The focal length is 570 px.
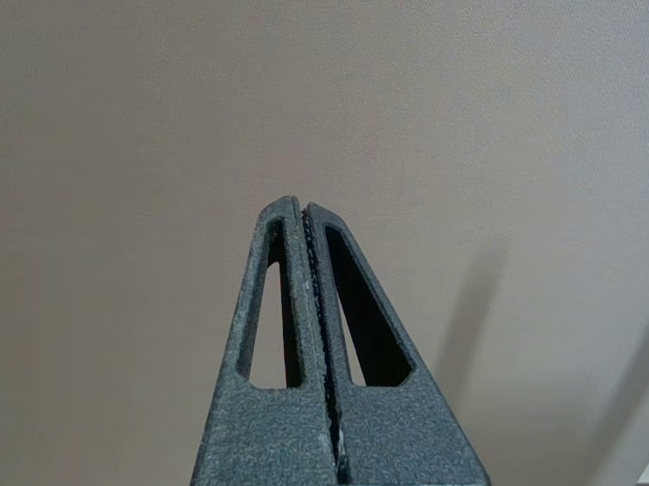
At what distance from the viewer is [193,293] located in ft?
1.420

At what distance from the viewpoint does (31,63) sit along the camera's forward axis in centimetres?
32.4

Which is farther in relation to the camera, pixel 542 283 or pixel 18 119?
pixel 542 283

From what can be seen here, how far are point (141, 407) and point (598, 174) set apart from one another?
0.414 m

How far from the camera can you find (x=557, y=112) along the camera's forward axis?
382mm

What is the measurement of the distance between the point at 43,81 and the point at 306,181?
180 millimetres

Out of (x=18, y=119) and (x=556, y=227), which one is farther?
(x=556, y=227)

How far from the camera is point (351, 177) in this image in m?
0.389

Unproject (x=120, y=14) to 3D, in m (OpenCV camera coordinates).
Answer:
(-0.118, -0.133, 0.315)

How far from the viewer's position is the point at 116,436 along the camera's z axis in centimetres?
52.7

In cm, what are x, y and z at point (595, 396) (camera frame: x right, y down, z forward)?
(24.0, 13.8, 54.4)

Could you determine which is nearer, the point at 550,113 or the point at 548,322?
the point at 550,113

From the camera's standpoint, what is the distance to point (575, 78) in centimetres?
37.0

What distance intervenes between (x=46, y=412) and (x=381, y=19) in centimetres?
44.0

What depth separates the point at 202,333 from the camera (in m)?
0.459

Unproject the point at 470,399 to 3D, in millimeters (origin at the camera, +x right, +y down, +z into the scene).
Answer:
(127, 139, 526)

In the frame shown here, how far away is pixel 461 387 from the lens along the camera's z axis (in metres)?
0.515

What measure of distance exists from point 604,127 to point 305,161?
0.194 metres

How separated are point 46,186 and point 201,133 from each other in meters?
0.116

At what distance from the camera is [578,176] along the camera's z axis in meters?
0.410

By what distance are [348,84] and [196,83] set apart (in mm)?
94
